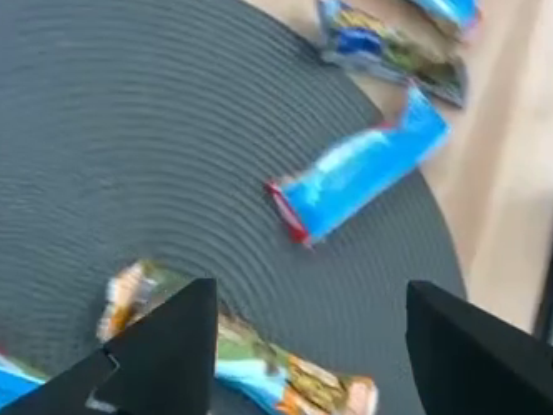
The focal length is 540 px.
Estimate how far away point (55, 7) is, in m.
0.237
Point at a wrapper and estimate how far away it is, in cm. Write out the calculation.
Pixel: (367, 162)
Opposite edges: (342, 140), (379, 193)
Span in pixels = √((379 - 342)² + (193 - 140)²) = 65 px
Actual span ≈ 3.3 cm
Distance = focal length × actual span / span in pixels = 540 × 3.3 / 65 = 27.4 cm
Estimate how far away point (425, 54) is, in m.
0.324
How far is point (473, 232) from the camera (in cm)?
33.4
